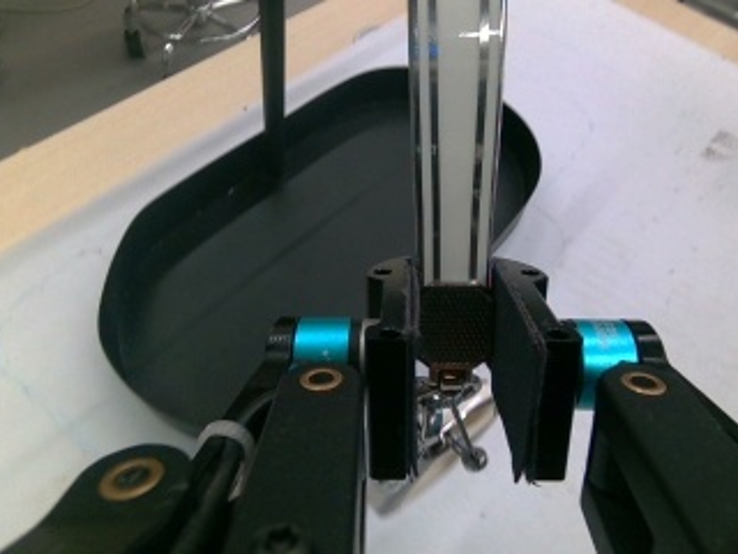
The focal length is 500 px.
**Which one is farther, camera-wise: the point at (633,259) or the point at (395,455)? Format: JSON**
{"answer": "point at (633,259)"}

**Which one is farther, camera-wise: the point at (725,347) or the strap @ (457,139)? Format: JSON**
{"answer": "point at (725,347)"}

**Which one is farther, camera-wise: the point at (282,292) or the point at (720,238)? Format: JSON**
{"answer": "point at (720,238)"}

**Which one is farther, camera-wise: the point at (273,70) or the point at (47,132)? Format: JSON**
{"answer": "point at (47,132)"}

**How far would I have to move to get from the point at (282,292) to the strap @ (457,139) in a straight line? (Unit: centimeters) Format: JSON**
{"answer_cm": 22.0}

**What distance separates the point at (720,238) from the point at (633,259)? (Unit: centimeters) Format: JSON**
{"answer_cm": 7.9}

